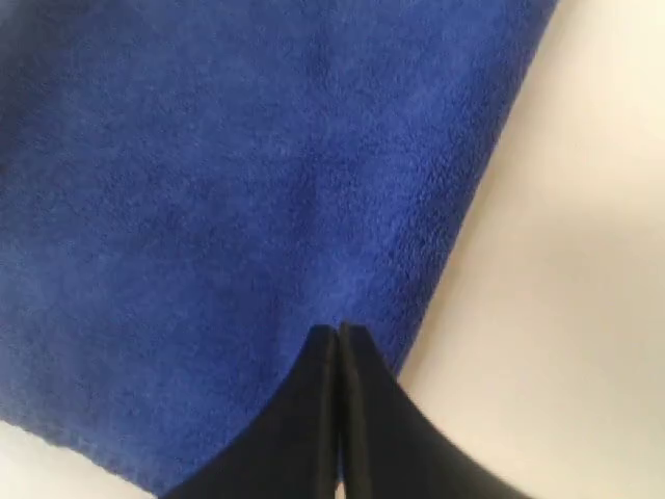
camera to the surface at [367, 113] distance pls
(in metres) 0.170 m
Need to know the nearer one: the surface at [133, 375] or the surface at [100, 100]. The surface at [133, 375]
how about the surface at [521, 350], is it farther than 0.4 m from the camera No
How far is the surface at [650, 351] away from the surface at [255, 63] in metres? 0.158 m
How far from the camera would you say the surface at [297, 320] is in metres? 0.157 m
Estimate depth: the surface at [255, 63]. (in metres) 0.178 m
